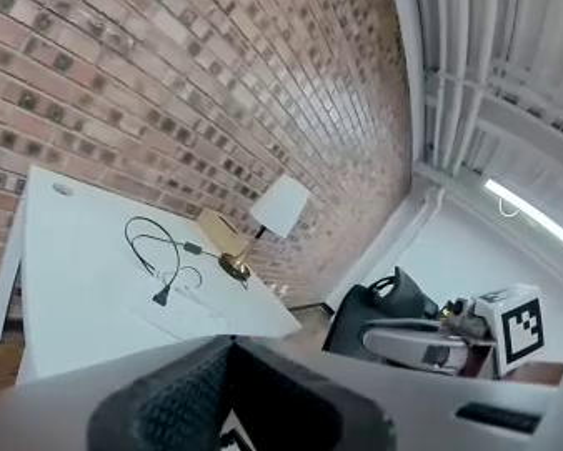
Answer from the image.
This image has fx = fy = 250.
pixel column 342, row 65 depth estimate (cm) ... 115.0
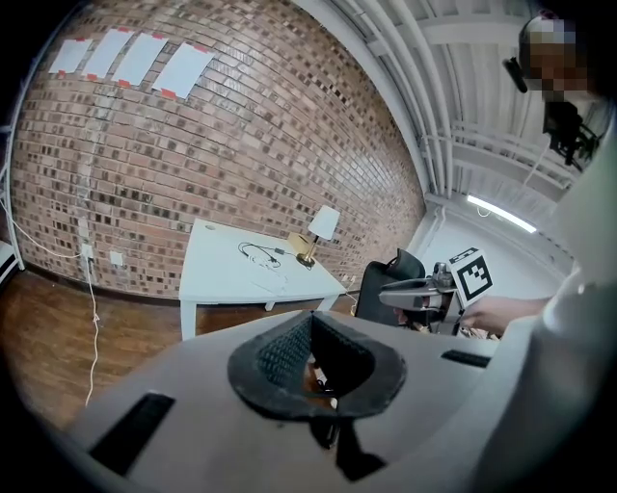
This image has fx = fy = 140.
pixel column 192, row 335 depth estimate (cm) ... 42.0
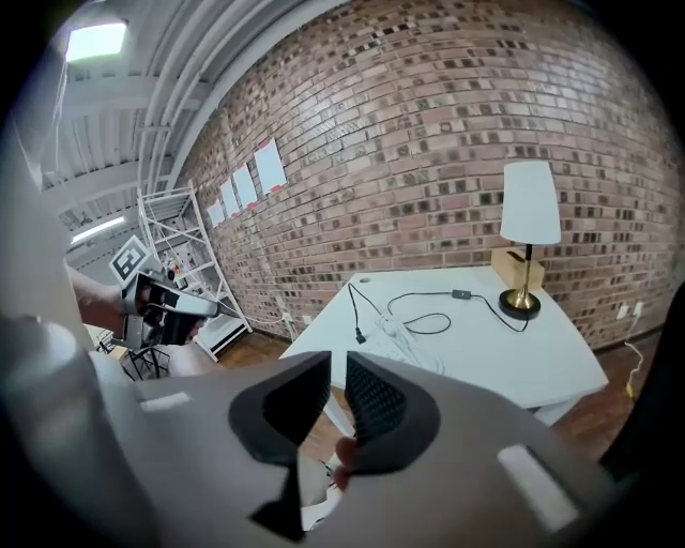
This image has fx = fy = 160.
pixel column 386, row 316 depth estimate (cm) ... 49.1
